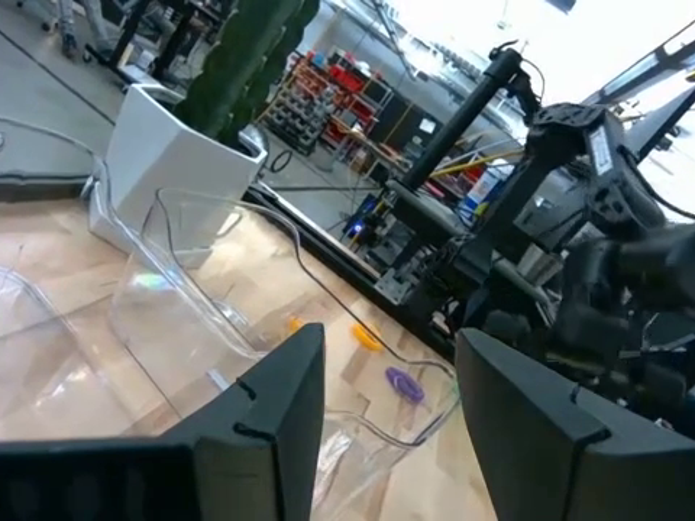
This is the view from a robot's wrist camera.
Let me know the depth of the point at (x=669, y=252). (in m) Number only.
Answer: 0.389
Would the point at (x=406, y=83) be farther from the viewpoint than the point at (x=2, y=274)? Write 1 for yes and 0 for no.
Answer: 1
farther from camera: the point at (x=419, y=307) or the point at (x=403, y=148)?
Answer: point at (x=403, y=148)
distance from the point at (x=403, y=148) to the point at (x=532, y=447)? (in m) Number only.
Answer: 4.004
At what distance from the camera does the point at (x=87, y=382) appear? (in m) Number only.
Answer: 0.256
